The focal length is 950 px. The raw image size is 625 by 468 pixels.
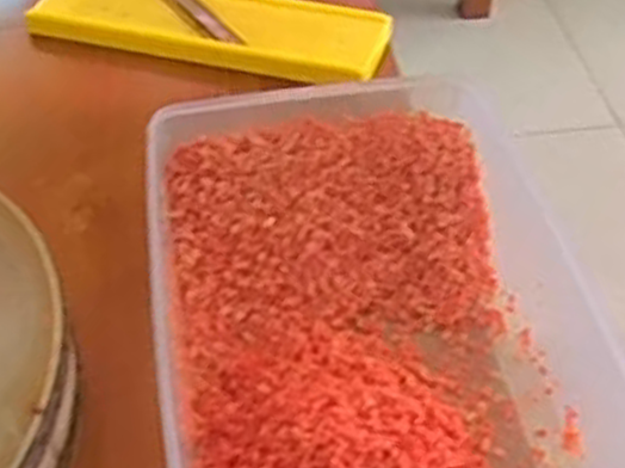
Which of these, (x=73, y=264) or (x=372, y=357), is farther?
(x=73, y=264)

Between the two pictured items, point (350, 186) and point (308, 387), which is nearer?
point (308, 387)

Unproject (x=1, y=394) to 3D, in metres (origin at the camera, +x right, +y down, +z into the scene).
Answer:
(-0.174, 0.090, 0.526)

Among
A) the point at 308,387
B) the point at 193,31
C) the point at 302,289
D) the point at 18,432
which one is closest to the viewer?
the point at 18,432

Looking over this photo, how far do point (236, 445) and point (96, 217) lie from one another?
0.25m

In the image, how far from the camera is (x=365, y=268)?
0.68 meters

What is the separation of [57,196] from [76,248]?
78 mm

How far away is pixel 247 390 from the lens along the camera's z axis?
610 mm

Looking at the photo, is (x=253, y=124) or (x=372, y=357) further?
(x=253, y=124)

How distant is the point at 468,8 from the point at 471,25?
11.2cm

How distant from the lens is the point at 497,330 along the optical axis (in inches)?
25.59

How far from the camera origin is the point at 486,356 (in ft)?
2.09

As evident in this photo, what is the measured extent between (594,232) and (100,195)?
4.125 feet

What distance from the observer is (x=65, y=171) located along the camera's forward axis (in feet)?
2.62

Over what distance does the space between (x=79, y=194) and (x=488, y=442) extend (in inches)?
15.14

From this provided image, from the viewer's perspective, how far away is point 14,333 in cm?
55.6

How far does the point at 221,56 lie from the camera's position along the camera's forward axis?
0.88 m

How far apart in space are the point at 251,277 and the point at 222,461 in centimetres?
14.2

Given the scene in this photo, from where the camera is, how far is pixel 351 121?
69.5 centimetres

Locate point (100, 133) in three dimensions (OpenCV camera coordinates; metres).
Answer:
(-0.186, -0.088, 0.827)

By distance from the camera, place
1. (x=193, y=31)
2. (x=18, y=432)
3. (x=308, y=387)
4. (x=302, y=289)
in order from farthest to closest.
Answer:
(x=193, y=31) → (x=302, y=289) → (x=308, y=387) → (x=18, y=432)

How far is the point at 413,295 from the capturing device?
2.197 feet

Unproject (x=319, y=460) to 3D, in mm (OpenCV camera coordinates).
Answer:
(4, 132, 553)
